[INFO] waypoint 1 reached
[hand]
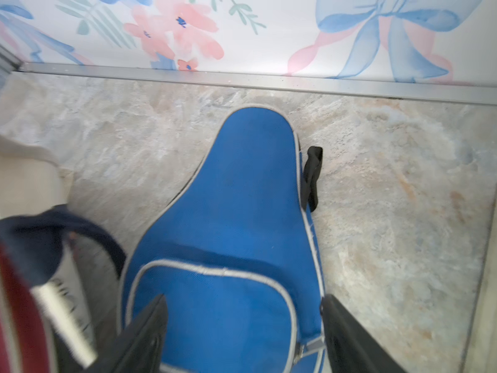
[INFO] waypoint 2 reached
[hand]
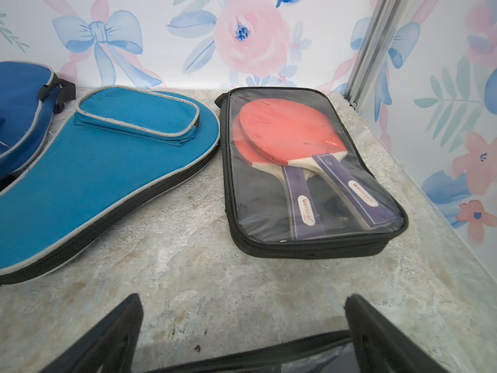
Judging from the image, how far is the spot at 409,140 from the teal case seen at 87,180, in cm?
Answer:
45 cm
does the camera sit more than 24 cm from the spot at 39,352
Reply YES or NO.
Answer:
NO
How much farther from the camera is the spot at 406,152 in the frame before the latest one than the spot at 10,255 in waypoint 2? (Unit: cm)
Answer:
5 cm
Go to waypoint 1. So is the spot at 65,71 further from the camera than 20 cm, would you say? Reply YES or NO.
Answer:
YES
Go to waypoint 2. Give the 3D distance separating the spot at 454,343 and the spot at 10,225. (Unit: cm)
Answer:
38 cm
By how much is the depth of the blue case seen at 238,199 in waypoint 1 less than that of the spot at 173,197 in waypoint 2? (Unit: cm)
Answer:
5 cm
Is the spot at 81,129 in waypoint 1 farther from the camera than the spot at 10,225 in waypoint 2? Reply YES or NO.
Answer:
YES
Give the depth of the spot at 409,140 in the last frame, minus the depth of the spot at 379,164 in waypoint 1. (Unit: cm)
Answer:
13 cm
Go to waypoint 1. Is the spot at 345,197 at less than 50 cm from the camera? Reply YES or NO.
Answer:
YES
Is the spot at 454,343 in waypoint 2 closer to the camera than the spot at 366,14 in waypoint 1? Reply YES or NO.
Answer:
YES
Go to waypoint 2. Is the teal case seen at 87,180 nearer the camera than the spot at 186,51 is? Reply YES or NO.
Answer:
YES
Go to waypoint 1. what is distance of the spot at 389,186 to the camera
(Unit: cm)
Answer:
20 cm
